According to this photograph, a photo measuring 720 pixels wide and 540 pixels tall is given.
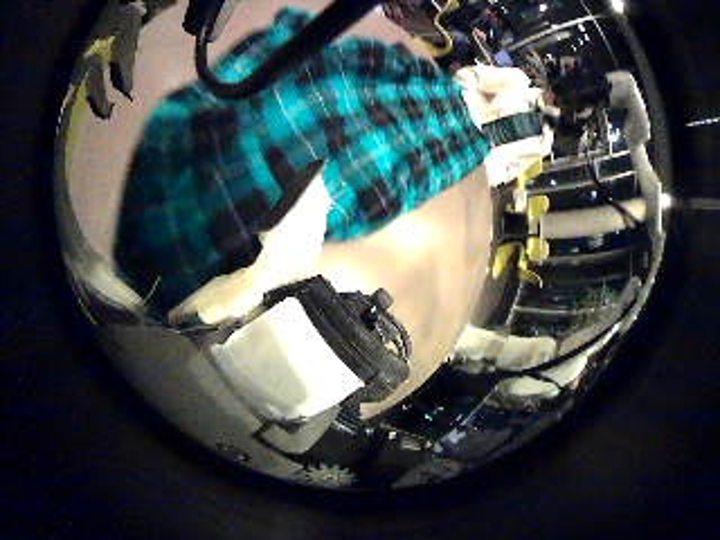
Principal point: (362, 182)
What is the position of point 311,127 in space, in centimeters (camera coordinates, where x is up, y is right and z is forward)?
(5.0, -4.6, 14.8)

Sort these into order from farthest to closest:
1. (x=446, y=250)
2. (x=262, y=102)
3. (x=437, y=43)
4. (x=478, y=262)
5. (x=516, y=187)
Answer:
(x=516, y=187)
(x=437, y=43)
(x=478, y=262)
(x=446, y=250)
(x=262, y=102)

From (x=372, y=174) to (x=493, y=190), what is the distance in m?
2.856

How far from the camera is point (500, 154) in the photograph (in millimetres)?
698

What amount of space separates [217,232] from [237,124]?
8.2 centimetres

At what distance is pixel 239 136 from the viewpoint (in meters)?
0.109

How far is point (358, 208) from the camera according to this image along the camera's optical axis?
0.505ft

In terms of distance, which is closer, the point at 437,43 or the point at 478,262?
the point at 478,262

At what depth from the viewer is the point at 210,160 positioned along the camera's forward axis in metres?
0.094

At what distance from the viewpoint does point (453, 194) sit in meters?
0.307

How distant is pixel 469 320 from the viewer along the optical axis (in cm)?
29.6

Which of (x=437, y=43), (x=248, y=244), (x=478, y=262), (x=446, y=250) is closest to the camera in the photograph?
(x=248, y=244)

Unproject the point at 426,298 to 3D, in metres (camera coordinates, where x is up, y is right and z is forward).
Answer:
(-0.188, 0.103, 0.231)

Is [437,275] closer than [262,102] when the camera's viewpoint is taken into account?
No

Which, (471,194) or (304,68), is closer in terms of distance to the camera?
(304,68)

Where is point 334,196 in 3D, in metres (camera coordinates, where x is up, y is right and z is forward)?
(-0.013, -0.025, 0.147)

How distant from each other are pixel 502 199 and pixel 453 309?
3.120 metres

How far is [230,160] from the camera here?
103mm

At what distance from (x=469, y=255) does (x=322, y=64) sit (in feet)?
1.398

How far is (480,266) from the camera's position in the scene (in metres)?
0.338

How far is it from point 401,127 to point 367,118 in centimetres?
5.6

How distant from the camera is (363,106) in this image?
20.5 cm

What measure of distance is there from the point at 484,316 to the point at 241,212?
332.0 centimetres
